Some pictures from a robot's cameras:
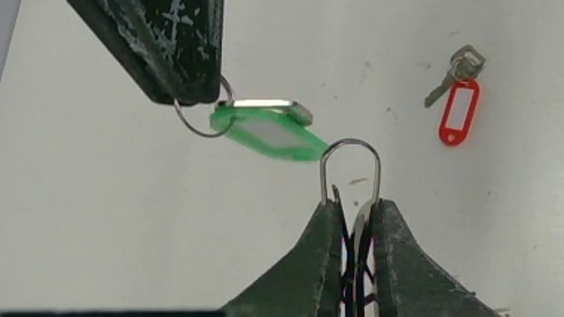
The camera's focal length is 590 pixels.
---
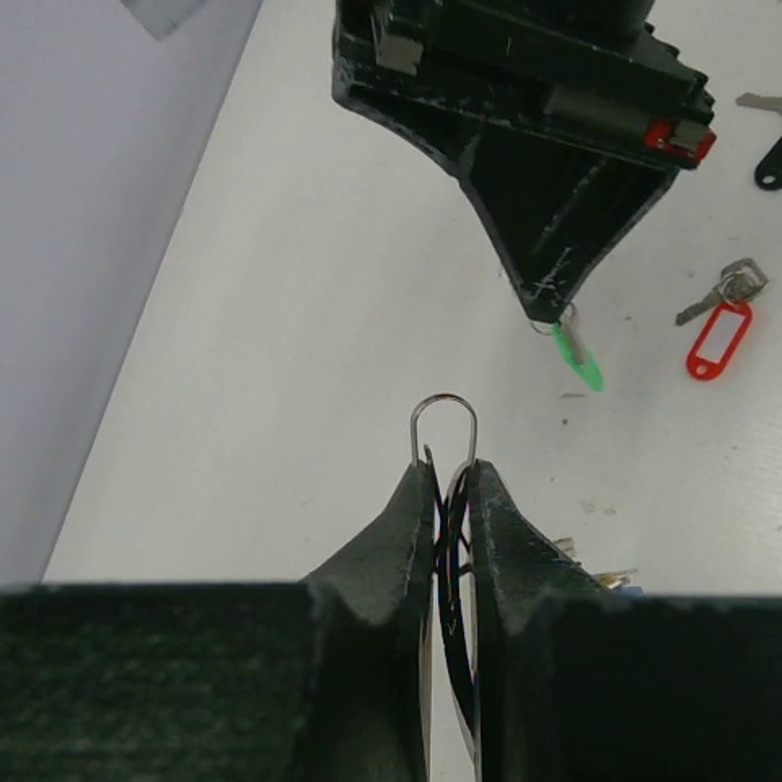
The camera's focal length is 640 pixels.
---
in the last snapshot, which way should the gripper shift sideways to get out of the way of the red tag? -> left
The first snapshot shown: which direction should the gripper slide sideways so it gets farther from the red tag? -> left
